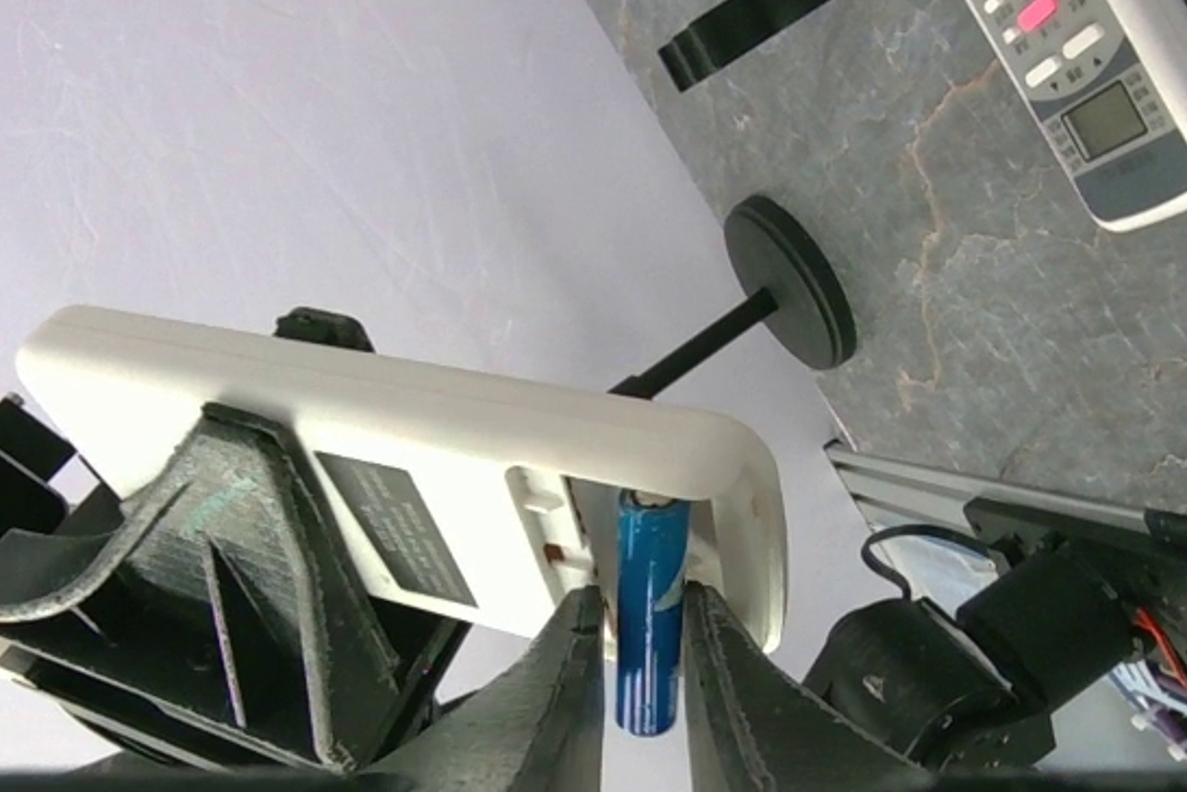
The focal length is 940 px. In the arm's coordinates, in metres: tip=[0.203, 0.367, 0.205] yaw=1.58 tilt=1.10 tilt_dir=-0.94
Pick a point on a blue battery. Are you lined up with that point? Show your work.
Blue battery: at (655, 516)
Where the gripper would land, going straight down: right of the image
Offset right in the image ≈ -0.008 m
Offset up in the image ≈ 0.029 m
Image right, in the arm's axes = (cos(yaw), sin(yaw)) = (cos(1.58), sin(1.58)) = (-0.009, 1.000)
Image up, in the arm's axes = (-sin(yaw), cos(yaw)) = (-1.000, -0.009)
Move = offset right · image right + offset up · image up = -0.008 · (-0.009, 1.000) + 0.029 · (-1.000, -0.009) = (-0.029, -0.008) m
Goal = tip + move = (0.203, 0.367) + (-0.029, -0.008) = (0.174, 0.359) m
Length of the move = √((-0.029)² + (-0.008)²) = 0.030 m
Lined up (within 0.02 m)? 0.030 ≥ 0.02, so no
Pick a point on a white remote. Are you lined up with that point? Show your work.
White remote: at (1096, 38)
Where the gripper would land, going straight down: right of the image
Offset right in the image ≈ -0.060 m
Offset up in the image ≈ -0.067 m
Image right, in the arm's axes = (cos(yaw), sin(yaw)) = (cos(1.58), sin(1.58)) = (-0.009, 1.000)
Image up, in the arm's axes = (-sin(yaw), cos(yaw)) = (-1.000, -0.009)
Move = offset right · image right + offset up · image up = -0.060 · (-0.009, 1.000) + (-0.067) · (-1.000, -0.009) = (0.068, -0.059) m
Goal = tip + move = (0.203, 0.367) + (0.068, -0.059) = (0.271, 0.308) m
Length of the move = √(0.068² + (-0.059)²) = 0.090 m
Lined up (within 0.02 m)? 0.090 ≥ 0.02, so no
